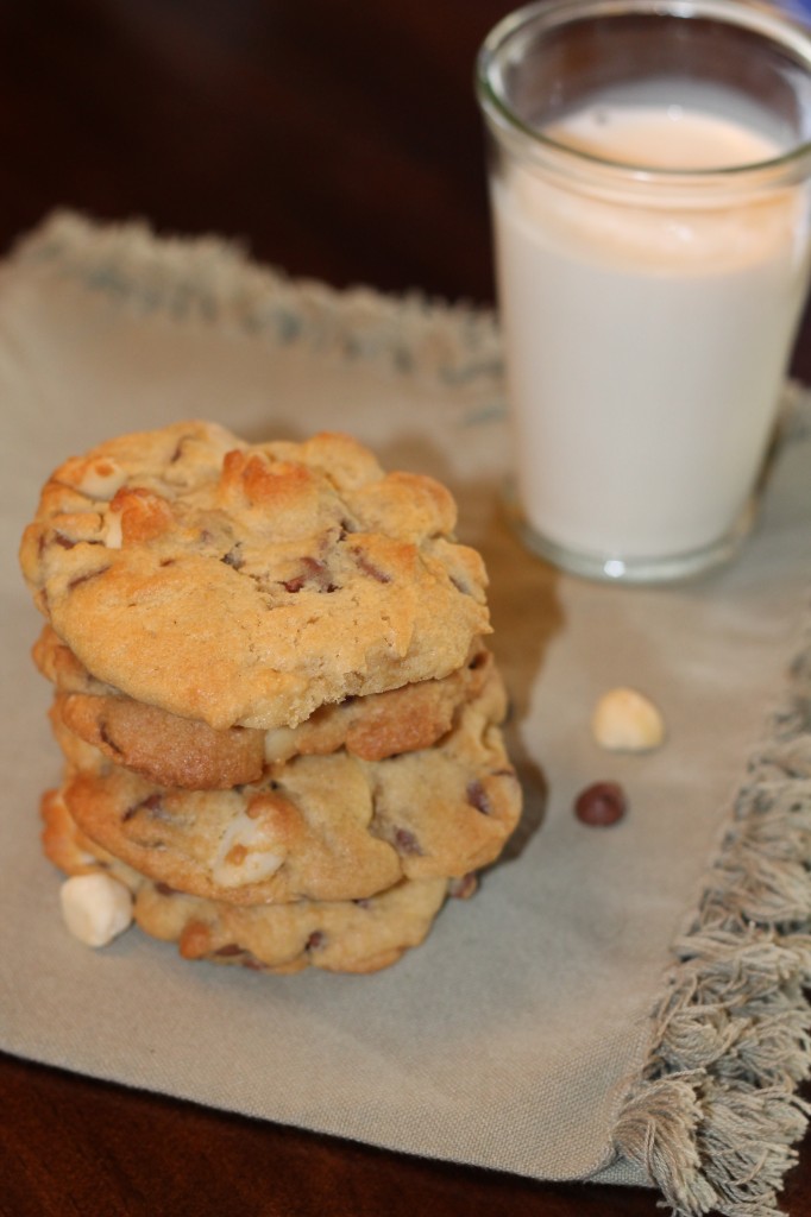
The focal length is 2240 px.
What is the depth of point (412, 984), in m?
0.357
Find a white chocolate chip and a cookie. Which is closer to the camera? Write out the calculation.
White chocolate chip: pixel (627, 721), depth ~ 39.6 cm
Cookie: pixel (251, 572), depth ~ 34.2 cm
Compare the depths: 34.2 < 39.6
Answer: cookie
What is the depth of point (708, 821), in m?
0.383
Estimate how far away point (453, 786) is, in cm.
35.6
